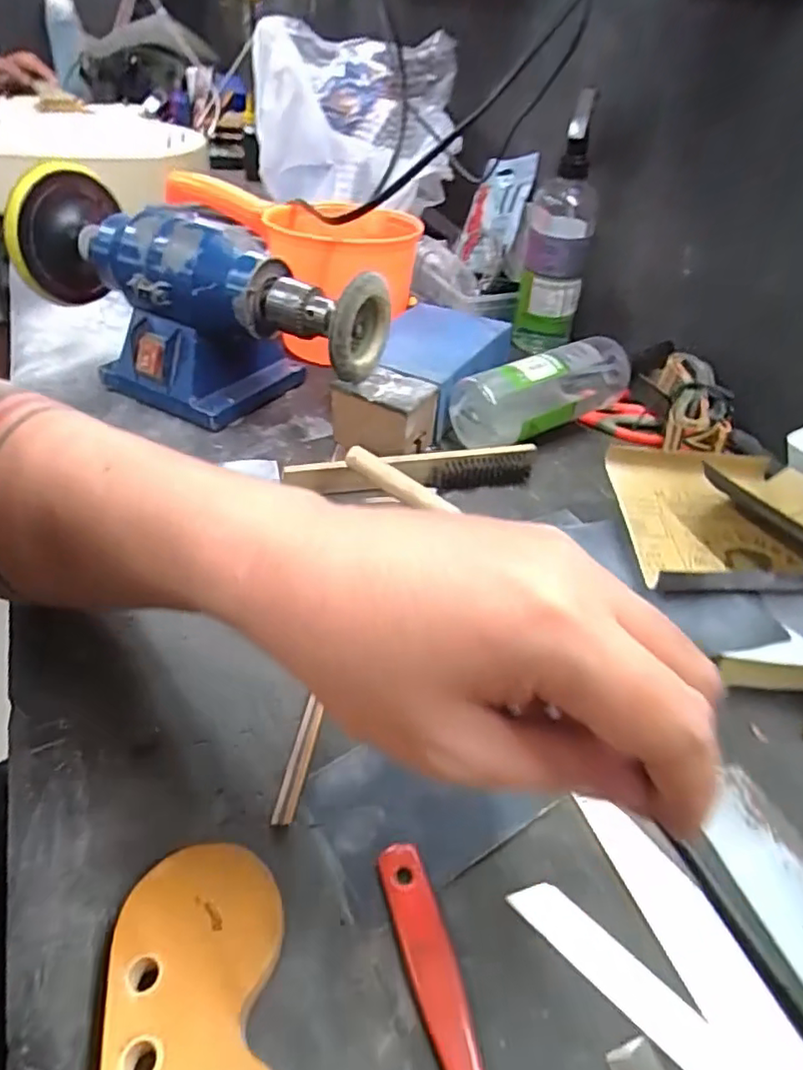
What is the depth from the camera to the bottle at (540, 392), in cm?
55.1
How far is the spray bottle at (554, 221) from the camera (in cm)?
64.4
